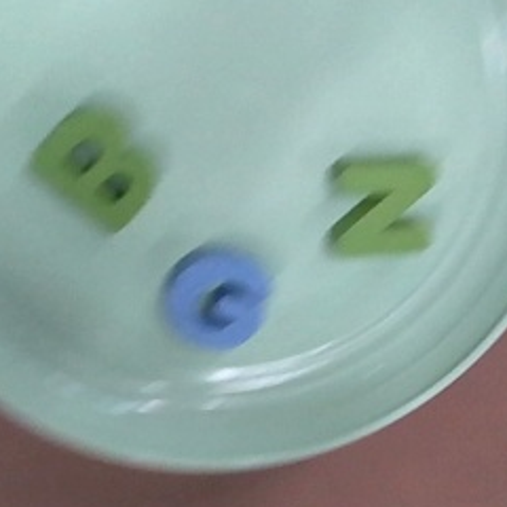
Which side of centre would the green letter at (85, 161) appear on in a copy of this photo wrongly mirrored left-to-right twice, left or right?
Left
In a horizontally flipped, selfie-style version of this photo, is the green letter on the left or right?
Right
